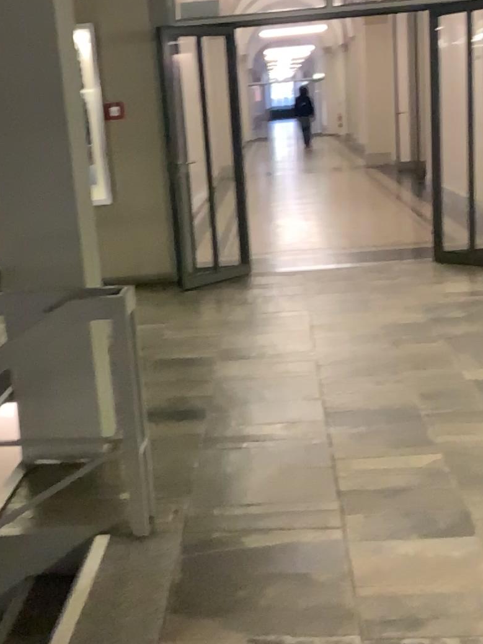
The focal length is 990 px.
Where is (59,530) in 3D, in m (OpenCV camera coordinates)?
(-0.69, 0.79, 3.74)

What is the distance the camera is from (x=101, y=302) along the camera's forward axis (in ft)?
12.0

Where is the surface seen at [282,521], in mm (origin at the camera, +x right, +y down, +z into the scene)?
(150, 727, 3627)

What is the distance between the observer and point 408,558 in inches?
129

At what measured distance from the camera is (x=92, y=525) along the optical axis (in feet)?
12.2

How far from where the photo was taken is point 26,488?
402 centimetres

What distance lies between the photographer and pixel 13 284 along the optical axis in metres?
4.19

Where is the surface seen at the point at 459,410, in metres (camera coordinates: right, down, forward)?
(1.02, 0.41, 4.69)

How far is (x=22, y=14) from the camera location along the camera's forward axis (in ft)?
13.0

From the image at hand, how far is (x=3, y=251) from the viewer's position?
418 centimetres

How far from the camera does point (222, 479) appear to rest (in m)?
4.06

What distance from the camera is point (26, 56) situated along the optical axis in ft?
13.2
